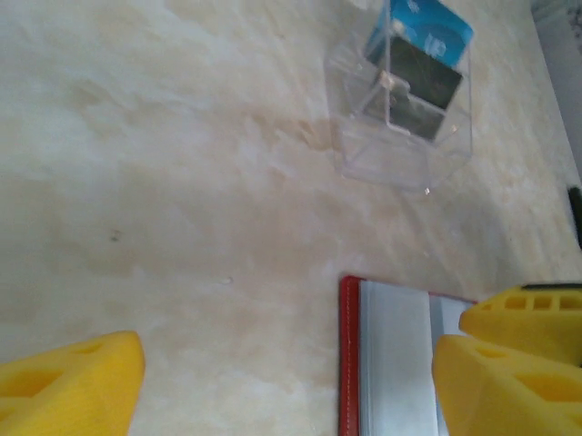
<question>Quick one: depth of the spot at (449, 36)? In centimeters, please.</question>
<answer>26.9 cm</answer>
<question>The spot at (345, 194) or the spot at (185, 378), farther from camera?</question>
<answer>The spot at (345, 194)</answer>
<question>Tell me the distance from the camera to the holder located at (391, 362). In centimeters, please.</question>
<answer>22.1 cm</answer>
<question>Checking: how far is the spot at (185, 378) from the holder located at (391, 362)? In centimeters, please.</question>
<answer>12.8 cm</answer>
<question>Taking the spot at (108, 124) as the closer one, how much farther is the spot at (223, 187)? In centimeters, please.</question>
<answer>2.8 cm</answer>
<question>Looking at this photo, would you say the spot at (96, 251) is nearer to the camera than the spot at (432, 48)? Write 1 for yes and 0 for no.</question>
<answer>1</answer>
